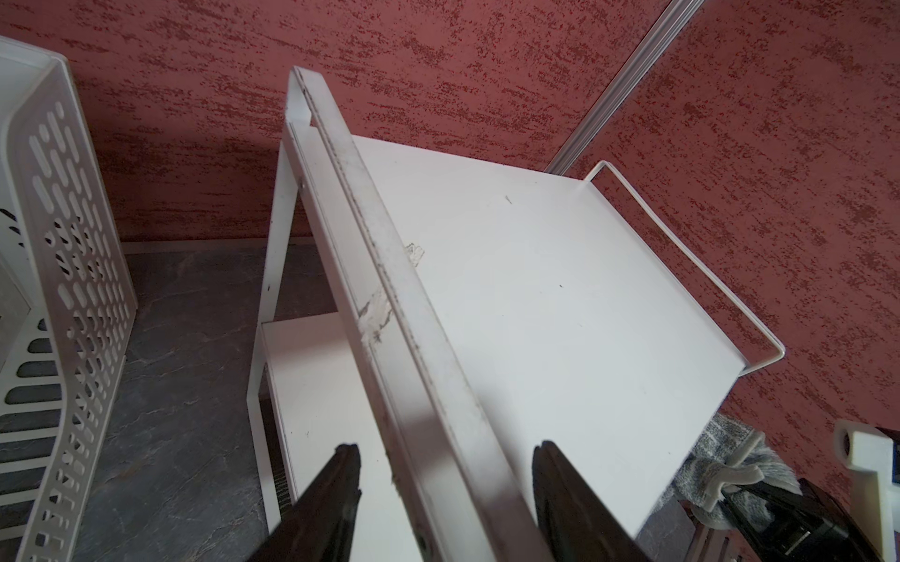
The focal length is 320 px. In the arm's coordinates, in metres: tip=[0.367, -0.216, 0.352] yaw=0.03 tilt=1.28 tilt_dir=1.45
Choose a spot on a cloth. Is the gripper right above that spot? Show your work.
Cloth: pixel (720, 467)
Where the gripper would land: (446, 457)
Error right in the image: about 0.330 m
Error up in the image: about 0.058 m, after correcting for the viewing angle (in raw pixels, the point is below the landing spot)
Image right, in the arm's axes = (cos(yaw), sin(yaw)) = (cos(0.03), sin(0.03)) = (1.000, 0.030)
Image up, in the arm's axes = (-sin(yaw), cos(yaw)) = (-0.030, 1.000)
Move = error right * image right + error up * image up = 0.330 * (1.000, 0.030) + 0.058 * (-0.030, 1.000) = (0.328, 0.068) m
Goal = tip + move = (0.367, -0.216) + (0.328, 0.068) = (0.695, -0.148) m
Distance to move = sqrt(0.328^2 + 0.068^2) = 0.335 m
Lined up (within 0.02 m)? 0.335 >= 0.02, so no
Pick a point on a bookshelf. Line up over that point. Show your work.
Bookshelf: pixel (561, 291)
Where the gripper would land: (446, 457)
Error right in the image: about 0.065 m
Error up in the image: about 0.084 m
Image right, in the arm's axes = (cos(yaw), sin(yaw)) = (cos(0.03), sin(0.03)) = (1.000, 0.030)
Image up, in the arm's axes = (-sin(yaw), cos(yaw)) = (-0.030, 1.000)
Move = error right * image right + error up * image up = 0.065 * (1.000, 0.030) + 0.084 * (-0.030, 1.000) = (0.062, 0.086) m
Goal = tip + move = (0.367, -0.216) + (0.062, 0.086) = (0.429, -0.130) m
Distance to move = sqrt(0.062^2 + 0.086^2) = 0.106 m
Already lined up (within 0.02 m)? 0.106 >= 0.02, so no
